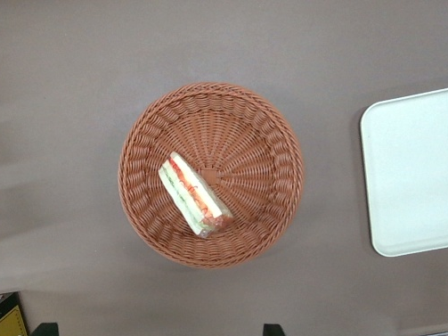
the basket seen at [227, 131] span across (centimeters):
28.9
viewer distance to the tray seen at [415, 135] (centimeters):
56.9
